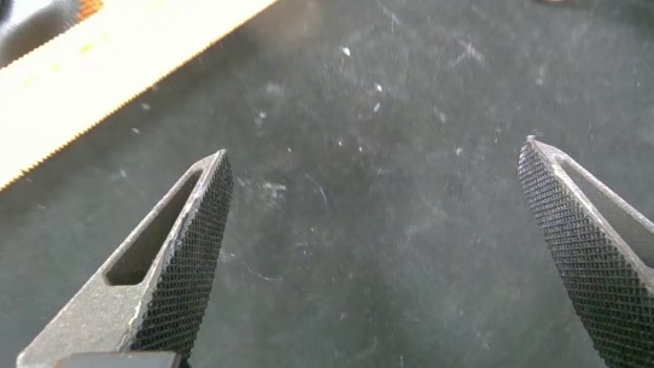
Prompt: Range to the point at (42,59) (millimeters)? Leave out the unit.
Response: 201

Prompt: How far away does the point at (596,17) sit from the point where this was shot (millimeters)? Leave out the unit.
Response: 310

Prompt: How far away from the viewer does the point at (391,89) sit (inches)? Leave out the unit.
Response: 11.0

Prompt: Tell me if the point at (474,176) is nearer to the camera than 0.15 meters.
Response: No

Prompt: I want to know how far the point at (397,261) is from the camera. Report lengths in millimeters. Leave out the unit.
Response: 245

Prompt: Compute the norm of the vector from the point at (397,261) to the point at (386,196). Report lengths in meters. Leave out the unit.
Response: 0.042

